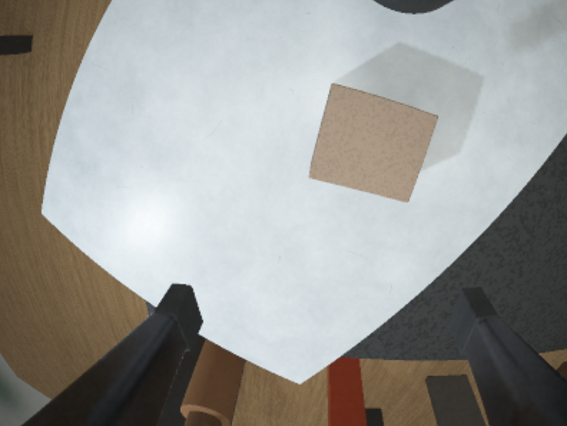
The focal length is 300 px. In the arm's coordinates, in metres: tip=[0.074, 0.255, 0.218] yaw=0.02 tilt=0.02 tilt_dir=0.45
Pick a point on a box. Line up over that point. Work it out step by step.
Box: pixel (371, 144)
Where the gripper would land: (324, 176)
Error right in the image ≈ 0.031 m
Error up in the image ≈ 0.035 m
Image right, in the arm's axes = (cos(yaw), sin(yaw)) = (cos(0.02), sin(0.02)) = (1.000, 0.020)
Image up, in the arm's axes = (-sin(yaw), cos(yaw)) = (-0.020, 1.000)
Move = error right * image right + error up * image up = 0.031 * (1.000, 0.020) + 0.035 * (-0.020, 1.000) = (0.030, 0.036) m
New position = tip + move = (0.074, 0.255) + (0.030, 0.036) = (0.104, 0.291) m
Length of the move = sqrt(0.030^2 + 0.036^2) = 0.047 m
Lined up to begin with (within 0.02 m)? 0.047 >= 0.02, so no
